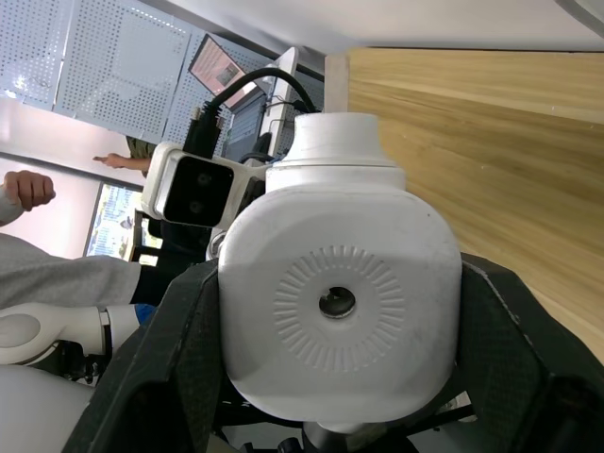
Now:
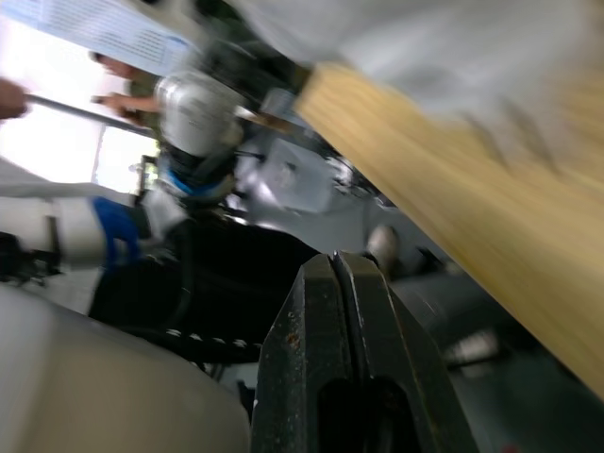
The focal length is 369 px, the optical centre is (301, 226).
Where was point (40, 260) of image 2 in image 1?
[95, 362]
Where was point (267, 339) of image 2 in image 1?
on the gripper
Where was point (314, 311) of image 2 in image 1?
on the gripper
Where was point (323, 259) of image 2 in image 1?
on the gripper
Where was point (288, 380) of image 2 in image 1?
on the gripper
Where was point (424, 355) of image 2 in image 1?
on the gripper
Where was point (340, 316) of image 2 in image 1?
on the gripper
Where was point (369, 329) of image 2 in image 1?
on the gripper
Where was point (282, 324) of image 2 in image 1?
on the gripper
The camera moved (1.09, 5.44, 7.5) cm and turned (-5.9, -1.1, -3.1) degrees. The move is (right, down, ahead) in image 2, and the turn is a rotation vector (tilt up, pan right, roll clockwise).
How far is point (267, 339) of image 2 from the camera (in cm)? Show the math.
In image 1: it moves with the camera, so can't triangulate
Depth by eye ≈ 7.5 cm
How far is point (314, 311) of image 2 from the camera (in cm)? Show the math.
In image 1: it moves with the camera, so can't triangulate
Depth by eye ≈ 6.8 cm
